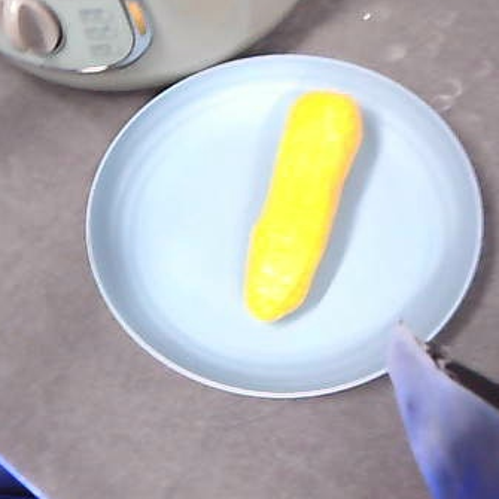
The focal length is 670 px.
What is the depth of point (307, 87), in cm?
39.0
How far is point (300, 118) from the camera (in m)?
0.36
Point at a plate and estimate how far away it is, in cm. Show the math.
Position in the image: (169, 225)
Edge pixels: (87, 226), (483, 226)
Size in pixels = 483 - 87 = 396 px
Real size ≈ 20.0 cm
Distance = focal length × real size / size in pixels = 670 × 20.0 / 396 = 33.8 cm
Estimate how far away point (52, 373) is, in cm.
35.2
